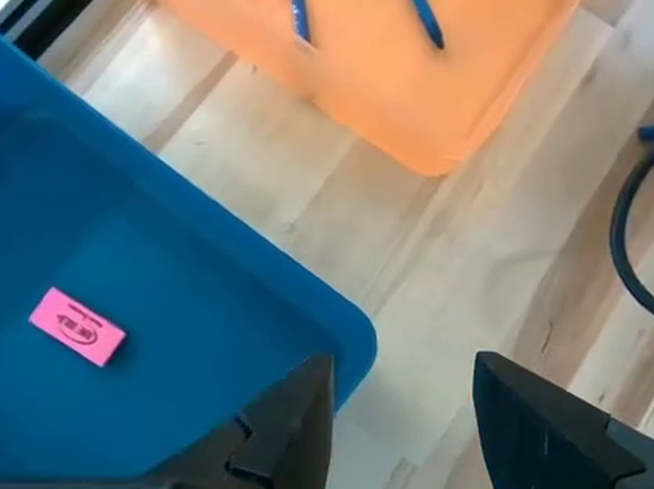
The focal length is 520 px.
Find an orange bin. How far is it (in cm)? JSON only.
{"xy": [423, 99], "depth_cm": 31.3}
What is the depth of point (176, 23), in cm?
31.5
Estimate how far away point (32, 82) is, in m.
0.267
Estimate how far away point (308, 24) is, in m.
0.318
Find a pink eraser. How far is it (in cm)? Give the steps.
Position in the image: (63, 316)
Opposite edges: (40, 303), (114, 350)
Span in the image = √((114 − 40)² + (350 − 303)²) = 88 px
Actual span ≈ 4.8 cm
Distance from the camera = focal length × actual span ÷ span in the image = 520 × 4.8 ÷ 88 = 28.4 cm
